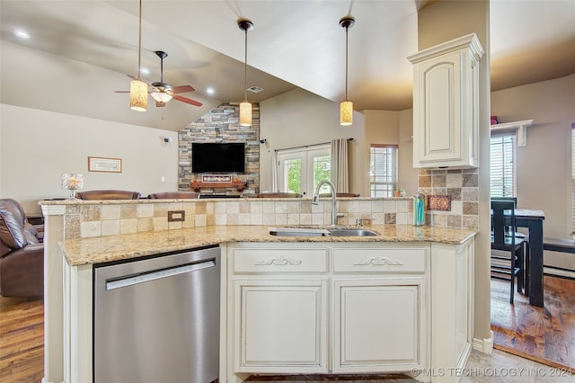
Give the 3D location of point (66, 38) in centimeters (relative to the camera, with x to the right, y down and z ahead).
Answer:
(-319, -222, 382)

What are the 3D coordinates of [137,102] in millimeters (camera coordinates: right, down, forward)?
(-1357, -811, 2395)

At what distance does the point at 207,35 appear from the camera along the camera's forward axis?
106 inches

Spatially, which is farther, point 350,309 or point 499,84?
point 499,84

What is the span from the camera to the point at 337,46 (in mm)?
2926

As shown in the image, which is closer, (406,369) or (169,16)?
(406,369)

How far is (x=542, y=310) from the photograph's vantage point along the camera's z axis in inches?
94.8

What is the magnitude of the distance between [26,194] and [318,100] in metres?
6.00

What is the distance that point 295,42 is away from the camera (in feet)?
9.36

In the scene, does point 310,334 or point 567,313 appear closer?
point 310,334

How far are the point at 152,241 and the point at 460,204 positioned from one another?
6.66 feet

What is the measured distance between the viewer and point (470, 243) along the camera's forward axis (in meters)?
1.75

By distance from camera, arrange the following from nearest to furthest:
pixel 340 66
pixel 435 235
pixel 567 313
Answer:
pixel 435 235
pixel 567 313
pixel 340 66

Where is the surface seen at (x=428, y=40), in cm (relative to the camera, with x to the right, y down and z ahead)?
(110, -118, 207)

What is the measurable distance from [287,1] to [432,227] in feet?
7.09

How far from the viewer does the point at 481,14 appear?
1.84 metres

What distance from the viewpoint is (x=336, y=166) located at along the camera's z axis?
17.8 ft

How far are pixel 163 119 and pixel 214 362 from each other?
20.5ft

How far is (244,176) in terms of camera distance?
694 cm

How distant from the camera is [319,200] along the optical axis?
6.78 ft

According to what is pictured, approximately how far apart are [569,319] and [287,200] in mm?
2593

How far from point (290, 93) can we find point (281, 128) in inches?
32.6

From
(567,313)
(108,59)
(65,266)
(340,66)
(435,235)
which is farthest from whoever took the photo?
(108,59)
